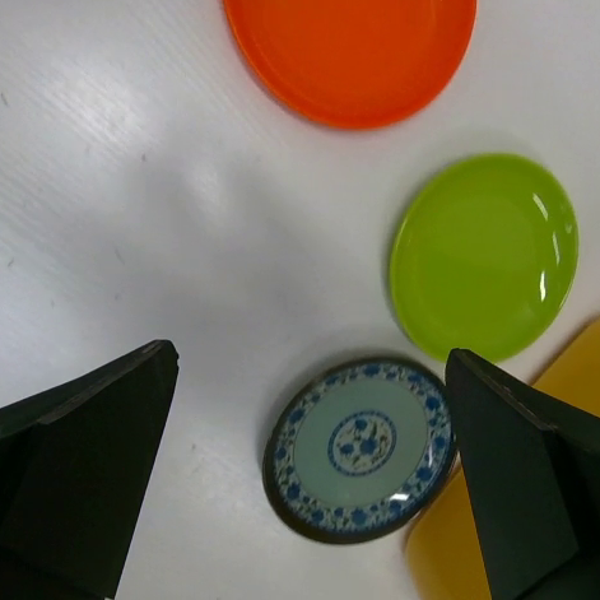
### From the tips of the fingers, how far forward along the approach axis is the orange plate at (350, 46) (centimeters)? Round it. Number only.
22

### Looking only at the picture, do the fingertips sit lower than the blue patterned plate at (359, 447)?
no

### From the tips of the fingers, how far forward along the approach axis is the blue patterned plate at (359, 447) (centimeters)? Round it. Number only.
7

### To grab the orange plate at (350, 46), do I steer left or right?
right

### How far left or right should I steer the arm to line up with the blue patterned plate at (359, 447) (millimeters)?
right: 28

